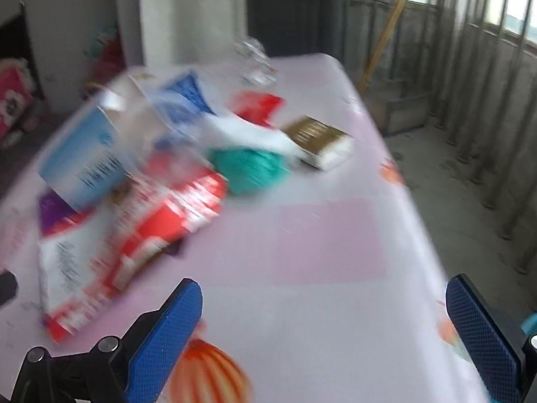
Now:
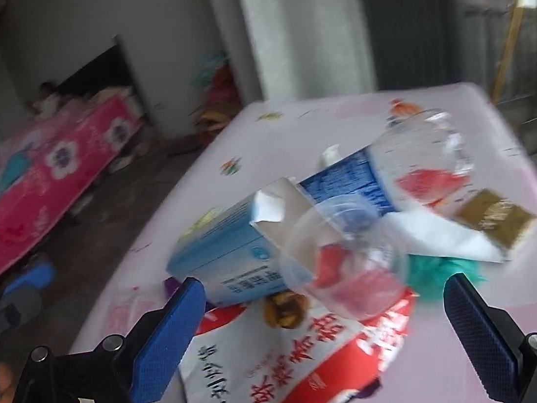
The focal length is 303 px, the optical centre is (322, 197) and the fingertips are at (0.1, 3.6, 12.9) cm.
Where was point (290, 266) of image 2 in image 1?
[125, 150]
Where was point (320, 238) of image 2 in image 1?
[148, 124]
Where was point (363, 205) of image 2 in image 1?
[183, 103]
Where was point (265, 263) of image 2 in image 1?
[108, 149]
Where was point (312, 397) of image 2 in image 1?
[128, 247]
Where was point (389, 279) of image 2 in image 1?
[199, 159]
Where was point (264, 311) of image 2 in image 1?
[107, 202]
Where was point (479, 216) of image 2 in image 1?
[295, 132]
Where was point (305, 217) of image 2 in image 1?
[139, 107]
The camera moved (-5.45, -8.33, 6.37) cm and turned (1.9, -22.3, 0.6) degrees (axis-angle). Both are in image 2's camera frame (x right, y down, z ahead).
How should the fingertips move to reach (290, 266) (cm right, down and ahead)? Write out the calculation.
Match in image 1: (125, 150)
Lens distortion: too large to triangulate
Estimated depth ≈ 20.5 cm
Right of the camera = (x - centre x) · depth / focal length = (290 - 322) · 20.5 / 303 = -2.2 cm
Down from the camera = (y - centre y) · depth / focal length = (266 - 197) · 20.5 / 303 = 4.7 cm
Offset = (right, down, depth) - fingertips = (-2.2, 4.7, 20.5) - (0.1, 3.6, 12.9) = (-2.3, 1.1, 7.6) cm
Between the fingers? no
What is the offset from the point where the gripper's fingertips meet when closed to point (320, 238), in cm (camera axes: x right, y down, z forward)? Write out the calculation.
Match in image 1: (148, 124)
Lens distortion: too large to triangulate
Estimated depth ≈ 19.5 cm
Right of the camera = (x - centre x) · depth / focal length = (320 - 322) · 19.5 / 303 = -0.1 cm
Down from the camera = (y - centre y) · depth / focal length = (238 - 197) · 19.5 / 303 = 2.6 cm
Offset = (right, down, depth) - fingertips = (-0.1, 2.6, 19.5) - (0.1, 3.6, 12.9) = (-0.2, -1.0, 6.6) cm
Between the fingers? no
